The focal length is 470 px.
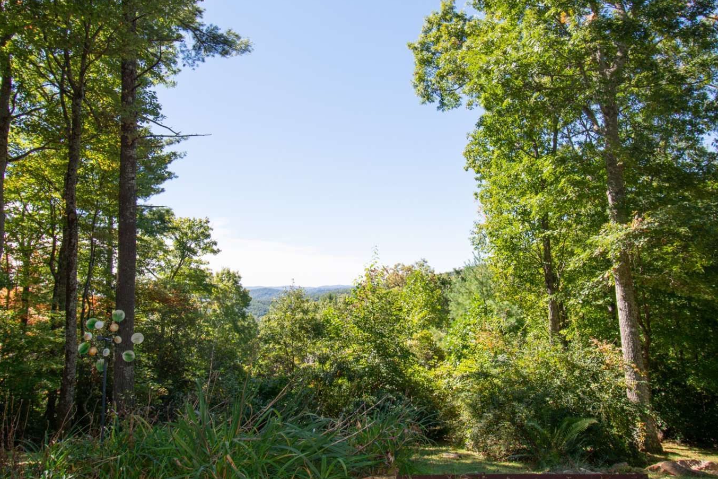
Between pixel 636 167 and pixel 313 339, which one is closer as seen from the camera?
pixel 636 167

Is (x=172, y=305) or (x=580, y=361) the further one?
(x=172, y=305)

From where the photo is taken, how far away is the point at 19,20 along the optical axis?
801 cm

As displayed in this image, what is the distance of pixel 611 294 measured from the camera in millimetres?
11352

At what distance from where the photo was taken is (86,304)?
15.9 metres

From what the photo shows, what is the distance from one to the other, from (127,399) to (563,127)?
10769mm

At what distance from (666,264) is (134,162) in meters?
10.5

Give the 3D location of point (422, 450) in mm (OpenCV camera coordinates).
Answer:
(945, 3095, 7070)

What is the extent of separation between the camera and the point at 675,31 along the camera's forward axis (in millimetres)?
8081

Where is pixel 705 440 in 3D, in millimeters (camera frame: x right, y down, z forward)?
(8990, 5182, 12220)

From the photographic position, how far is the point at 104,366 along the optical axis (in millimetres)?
6316

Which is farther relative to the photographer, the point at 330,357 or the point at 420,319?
the point at 420,319

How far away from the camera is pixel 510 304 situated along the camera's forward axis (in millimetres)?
14119

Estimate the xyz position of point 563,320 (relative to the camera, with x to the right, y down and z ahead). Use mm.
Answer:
(5602, 2188, 12862)

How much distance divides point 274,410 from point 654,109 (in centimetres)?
822

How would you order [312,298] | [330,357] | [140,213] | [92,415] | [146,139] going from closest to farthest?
[92,415] < [330,357] < [146,139] < [140,213] < [312,298]

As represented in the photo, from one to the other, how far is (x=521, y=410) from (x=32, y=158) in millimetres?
14958

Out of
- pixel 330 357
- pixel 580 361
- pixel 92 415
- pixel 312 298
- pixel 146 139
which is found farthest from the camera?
pixel 312 298

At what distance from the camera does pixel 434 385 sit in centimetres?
965

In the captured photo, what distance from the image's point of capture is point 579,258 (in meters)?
9.51

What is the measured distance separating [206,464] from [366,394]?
4951mm

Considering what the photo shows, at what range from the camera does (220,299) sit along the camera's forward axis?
26.6 m

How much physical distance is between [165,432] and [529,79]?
8262 millimetres
